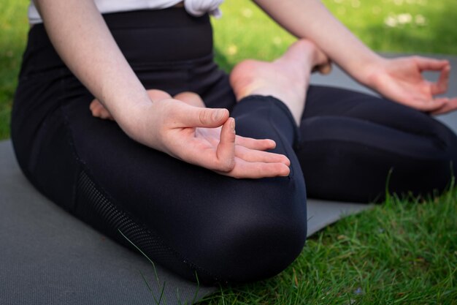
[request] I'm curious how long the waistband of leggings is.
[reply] About 0.27 m
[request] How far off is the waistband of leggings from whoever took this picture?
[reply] About 1.39 m
